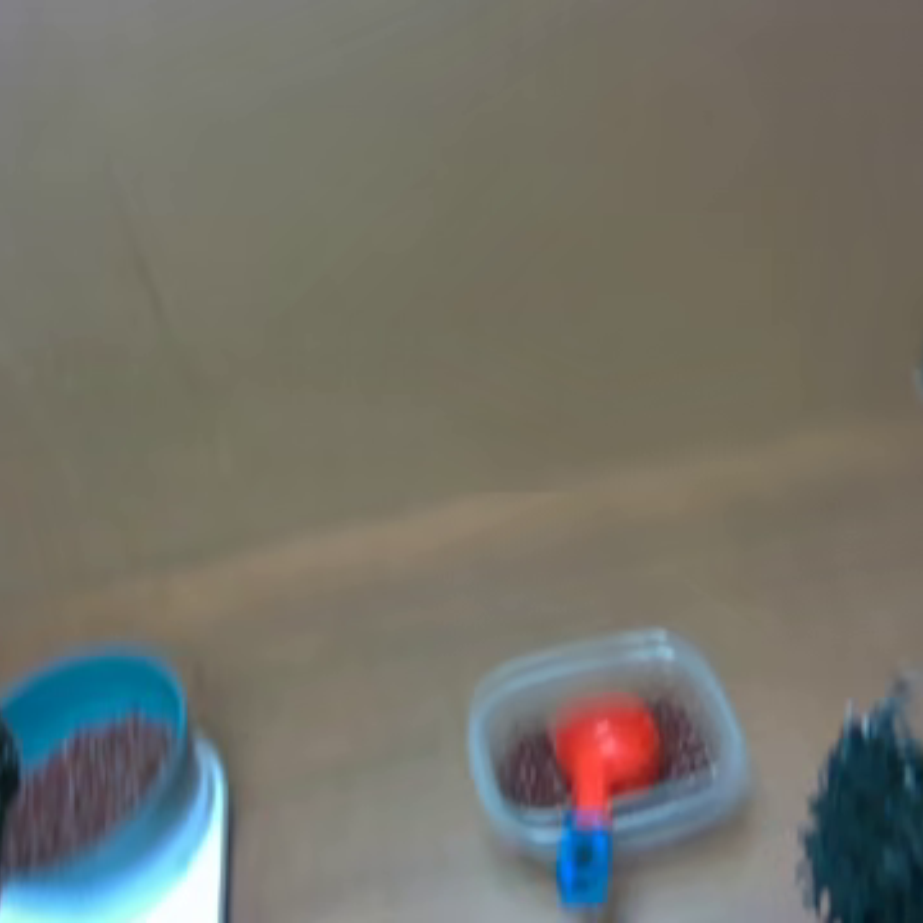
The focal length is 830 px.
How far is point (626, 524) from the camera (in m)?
0.740
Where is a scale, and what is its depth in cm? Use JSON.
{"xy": [167, 883], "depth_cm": 53.0}
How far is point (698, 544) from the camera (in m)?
0.704
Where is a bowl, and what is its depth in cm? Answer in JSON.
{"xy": [642, 665], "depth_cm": 54.4}
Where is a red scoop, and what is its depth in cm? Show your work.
Location: (606, 739)
Opposite edges: (564, 769), (656, 739)
Span in the image = √((656 - 564)² + (769 - 739)²) = 97 px
Physical span ≈ 6.0 cm
Depth = focal length · physical span / span in the image = 830 · 6.0 / 97 = 51.3 cm
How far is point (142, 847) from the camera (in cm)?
50.1
